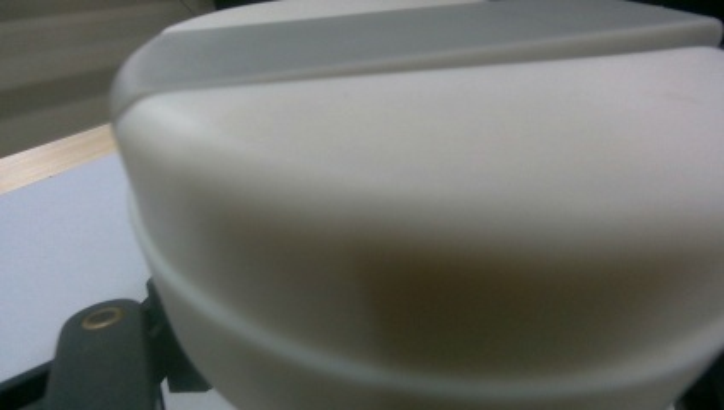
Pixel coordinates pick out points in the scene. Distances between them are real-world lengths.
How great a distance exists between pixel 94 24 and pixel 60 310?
1.305m

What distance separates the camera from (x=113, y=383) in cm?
5.2

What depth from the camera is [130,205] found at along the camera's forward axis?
20.8cm

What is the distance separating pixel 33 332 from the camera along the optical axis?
0.471 feet

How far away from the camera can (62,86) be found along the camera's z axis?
1094mm

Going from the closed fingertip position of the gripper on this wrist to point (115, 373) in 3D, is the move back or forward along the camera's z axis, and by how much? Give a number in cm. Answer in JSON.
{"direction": "back", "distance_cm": 6.0}

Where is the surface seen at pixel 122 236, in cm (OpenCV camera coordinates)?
(-12.3, 1.6, 18.8)

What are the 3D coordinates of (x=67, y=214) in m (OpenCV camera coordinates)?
(-0.161, 0.005, 0.200)

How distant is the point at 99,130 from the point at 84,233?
0.185 metres

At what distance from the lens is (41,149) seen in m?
0.300

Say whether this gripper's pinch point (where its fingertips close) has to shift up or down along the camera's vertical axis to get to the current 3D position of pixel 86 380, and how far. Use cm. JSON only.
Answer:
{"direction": "down", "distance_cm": 1.7}

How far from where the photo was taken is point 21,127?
1.059 m

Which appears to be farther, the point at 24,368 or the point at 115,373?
the point at 24,368

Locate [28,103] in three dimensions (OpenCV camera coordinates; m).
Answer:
(-0.954, -0.291, 1.050)

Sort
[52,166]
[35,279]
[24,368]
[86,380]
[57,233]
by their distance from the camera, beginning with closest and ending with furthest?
[86,380] < [24,368] < [35,279] < [57,233] < [52,166]

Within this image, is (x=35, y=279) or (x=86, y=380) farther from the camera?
(x=35, y=279)

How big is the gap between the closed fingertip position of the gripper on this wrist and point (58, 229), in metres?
0.184

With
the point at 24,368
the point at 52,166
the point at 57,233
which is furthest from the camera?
the point at 52,166

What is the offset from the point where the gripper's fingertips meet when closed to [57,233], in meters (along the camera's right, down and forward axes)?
(-0.166, 0.007, 0.075)

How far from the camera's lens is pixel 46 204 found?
206 millimetres

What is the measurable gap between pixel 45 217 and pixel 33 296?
0.196ft

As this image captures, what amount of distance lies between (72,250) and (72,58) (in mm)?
1247

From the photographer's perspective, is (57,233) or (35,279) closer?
(35,279)

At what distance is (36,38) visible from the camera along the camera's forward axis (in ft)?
3.339

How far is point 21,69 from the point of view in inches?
40.08

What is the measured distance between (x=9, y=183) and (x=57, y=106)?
43.62 inches

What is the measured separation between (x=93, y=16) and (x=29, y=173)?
1128 mm
